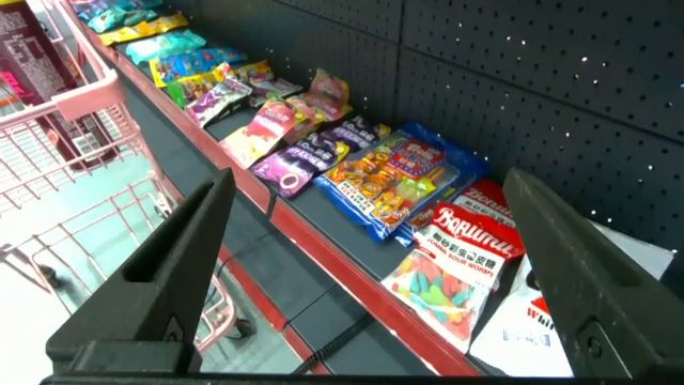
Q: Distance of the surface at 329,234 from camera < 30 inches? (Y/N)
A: Y
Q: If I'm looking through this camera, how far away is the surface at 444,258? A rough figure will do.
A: 18 inches
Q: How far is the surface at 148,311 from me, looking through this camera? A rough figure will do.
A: 3 inches
